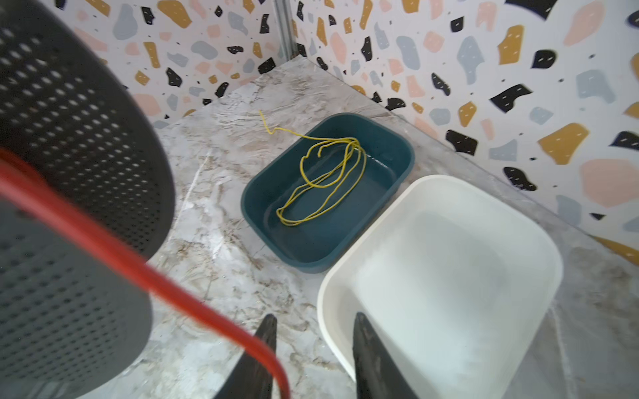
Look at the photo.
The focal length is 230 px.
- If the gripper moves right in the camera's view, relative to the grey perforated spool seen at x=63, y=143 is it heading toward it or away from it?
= away from it
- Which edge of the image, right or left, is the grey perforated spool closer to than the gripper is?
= left
